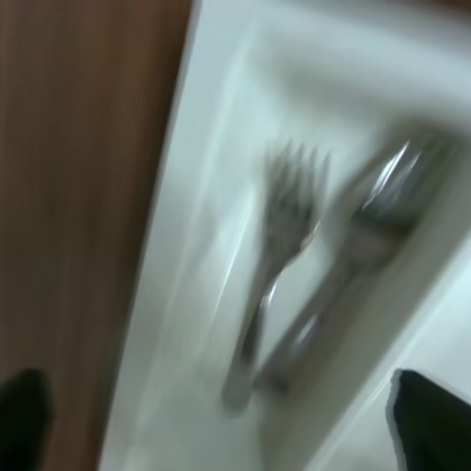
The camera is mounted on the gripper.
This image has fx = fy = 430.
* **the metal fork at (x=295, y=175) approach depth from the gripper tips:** 0.12 meters
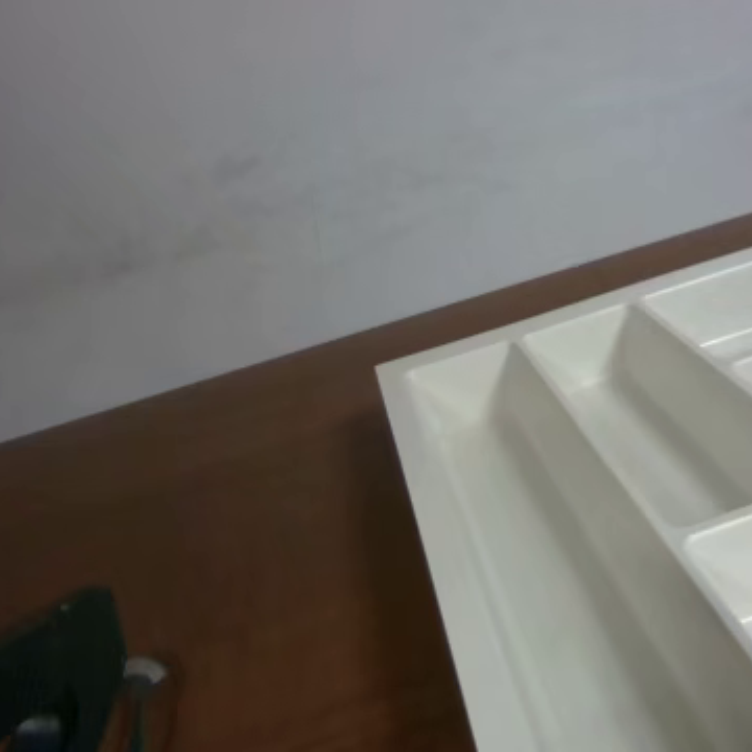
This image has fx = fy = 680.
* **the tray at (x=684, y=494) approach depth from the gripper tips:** 0.22 meters
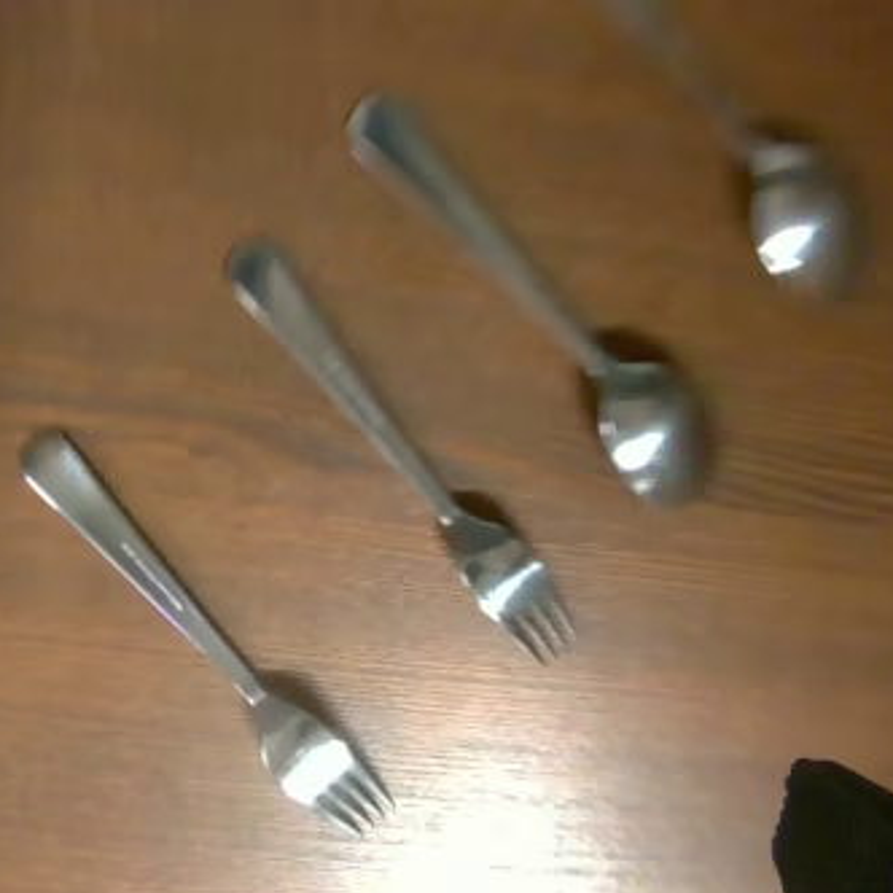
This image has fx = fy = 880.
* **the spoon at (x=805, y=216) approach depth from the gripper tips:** 0.26 meters
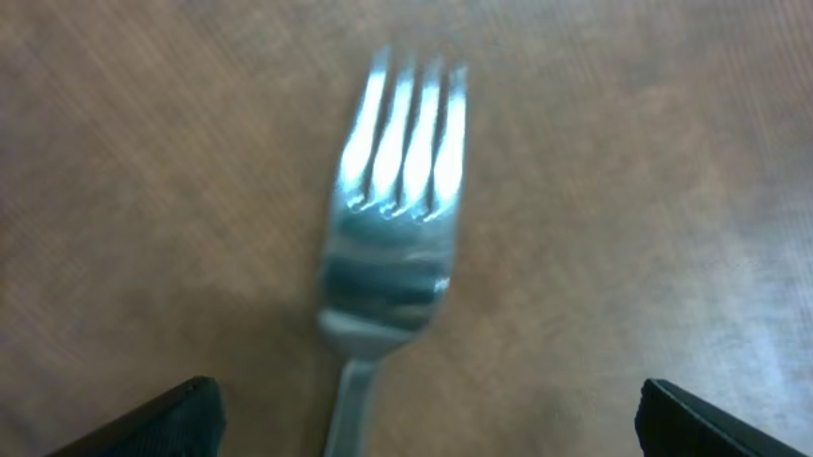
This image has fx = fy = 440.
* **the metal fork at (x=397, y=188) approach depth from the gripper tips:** 0.02 meters
